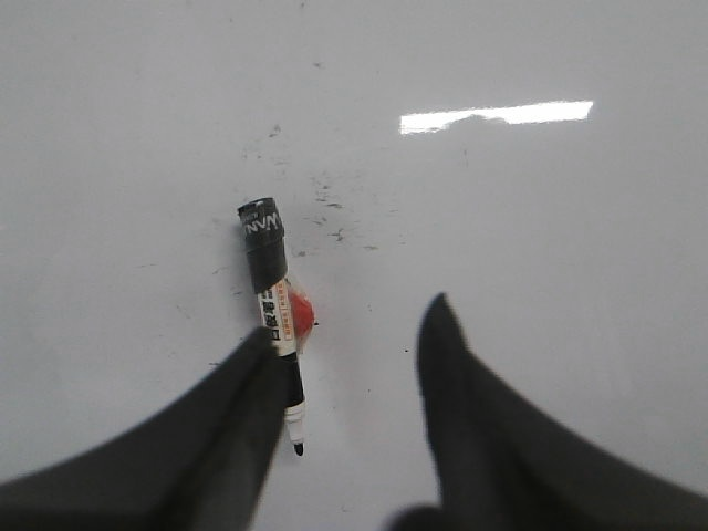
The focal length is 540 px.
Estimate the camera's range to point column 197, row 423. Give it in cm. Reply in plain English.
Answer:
The camera is separated from point column 197, row 423 by 8.3cm.
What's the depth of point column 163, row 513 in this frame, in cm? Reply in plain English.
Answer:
The depth of point column 163, row 513 is 6.2cm.
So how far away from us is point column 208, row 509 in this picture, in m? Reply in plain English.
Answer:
The distance from the camera to point column 208, row 509 is 0.077m.
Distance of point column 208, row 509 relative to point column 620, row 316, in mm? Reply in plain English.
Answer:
Going straight from point column 620, row 316 to point column 208, row 509 covers 281mm.
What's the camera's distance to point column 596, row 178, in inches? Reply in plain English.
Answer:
Along the camera's viewing axis, point column 596, row 178 is 11.4in out.
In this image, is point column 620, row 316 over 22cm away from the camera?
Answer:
yes
